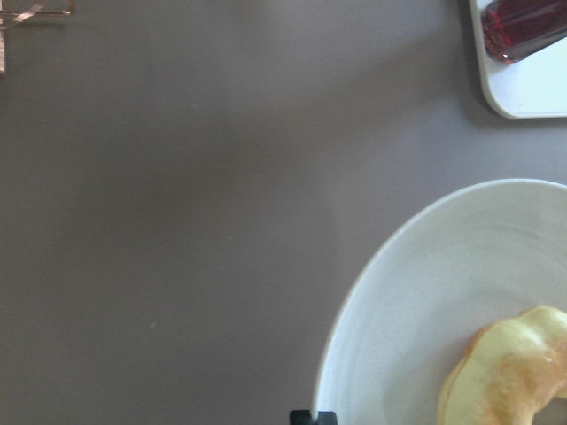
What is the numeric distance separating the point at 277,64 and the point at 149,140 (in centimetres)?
11.8

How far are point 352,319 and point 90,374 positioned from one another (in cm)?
17.6

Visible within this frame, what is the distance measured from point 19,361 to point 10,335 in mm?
17

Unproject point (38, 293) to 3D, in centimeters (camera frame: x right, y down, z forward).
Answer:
(-15.0, 4.8, 25.2)

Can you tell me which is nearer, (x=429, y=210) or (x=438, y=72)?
(x=429, y=210)

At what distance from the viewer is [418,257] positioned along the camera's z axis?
0.616 feet

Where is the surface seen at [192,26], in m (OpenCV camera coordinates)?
(-0.068, -0.140, 0.306)

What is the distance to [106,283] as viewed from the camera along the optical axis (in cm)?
26.5

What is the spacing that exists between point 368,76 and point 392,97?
1.07 inches

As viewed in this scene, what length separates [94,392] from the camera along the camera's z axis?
0.255 m

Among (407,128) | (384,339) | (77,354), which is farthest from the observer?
(407,128)

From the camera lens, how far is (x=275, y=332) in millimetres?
298

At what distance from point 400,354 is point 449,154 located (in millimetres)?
239

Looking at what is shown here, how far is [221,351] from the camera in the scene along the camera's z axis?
0.284 m

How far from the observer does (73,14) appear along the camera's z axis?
27.9 centimetres

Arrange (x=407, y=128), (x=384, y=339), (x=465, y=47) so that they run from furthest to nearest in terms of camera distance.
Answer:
(x=465, y=47)
(x=407, y=128)
(x=384, y=339)

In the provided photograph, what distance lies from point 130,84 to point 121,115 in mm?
23

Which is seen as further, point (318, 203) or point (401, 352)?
point (318, 203)

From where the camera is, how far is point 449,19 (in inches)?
15.35

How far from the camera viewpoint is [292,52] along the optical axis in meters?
0.331

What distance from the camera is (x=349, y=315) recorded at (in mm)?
179

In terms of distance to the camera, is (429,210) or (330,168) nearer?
(429,210)

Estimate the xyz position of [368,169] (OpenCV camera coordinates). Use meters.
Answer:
(0.070, -0.037, 0.340)
